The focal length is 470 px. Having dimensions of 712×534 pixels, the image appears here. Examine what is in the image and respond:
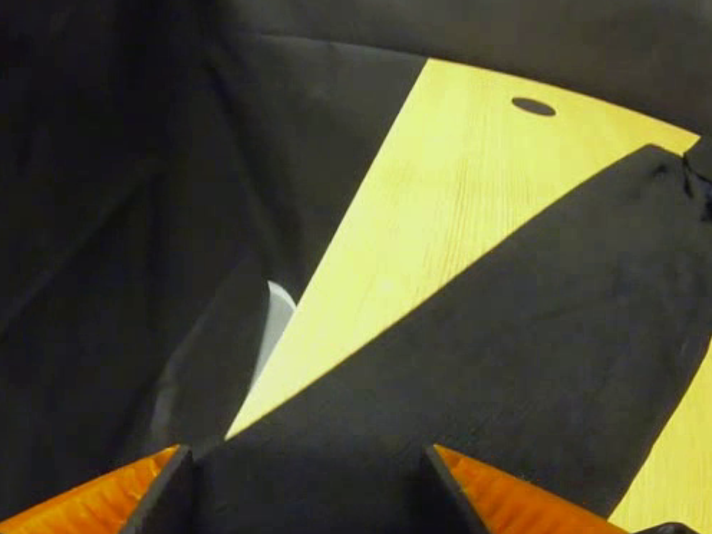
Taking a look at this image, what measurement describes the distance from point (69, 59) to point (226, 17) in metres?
0.392

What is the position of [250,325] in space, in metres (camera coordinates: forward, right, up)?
(0.973, -0.231, -0.146)

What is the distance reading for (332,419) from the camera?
16.5 cm

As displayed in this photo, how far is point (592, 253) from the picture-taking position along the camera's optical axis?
0.848 ft

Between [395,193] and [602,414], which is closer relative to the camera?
[602,414]

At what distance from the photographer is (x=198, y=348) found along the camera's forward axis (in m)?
0.804

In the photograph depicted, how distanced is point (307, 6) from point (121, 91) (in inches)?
13.34

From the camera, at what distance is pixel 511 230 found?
27.4cm

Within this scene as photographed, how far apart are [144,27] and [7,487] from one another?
679 millimetres

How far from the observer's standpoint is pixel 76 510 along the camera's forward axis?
0.083m

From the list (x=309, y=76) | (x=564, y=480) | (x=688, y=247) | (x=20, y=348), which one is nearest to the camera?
(x=564, y=480)

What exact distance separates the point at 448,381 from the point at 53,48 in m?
0.442

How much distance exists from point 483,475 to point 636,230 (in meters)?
0.252

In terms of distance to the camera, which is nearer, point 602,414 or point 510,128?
point 602,414

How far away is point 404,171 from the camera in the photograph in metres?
0.333

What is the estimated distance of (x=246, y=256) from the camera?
3.065 ft

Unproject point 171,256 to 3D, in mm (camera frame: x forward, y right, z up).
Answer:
(697, -299, 20)

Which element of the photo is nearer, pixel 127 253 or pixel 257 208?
pixel 127 253

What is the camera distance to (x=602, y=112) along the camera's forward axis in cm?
52.1

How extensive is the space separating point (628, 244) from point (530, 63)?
471mm

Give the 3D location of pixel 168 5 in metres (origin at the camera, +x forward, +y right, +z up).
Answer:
(0.557, -0.280, 0.471)

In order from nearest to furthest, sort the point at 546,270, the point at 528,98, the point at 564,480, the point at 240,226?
the point at 564,480 < the point at 546,270 < the point at 528,98 < the point at 240,226

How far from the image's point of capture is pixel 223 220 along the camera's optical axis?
0.833 metres
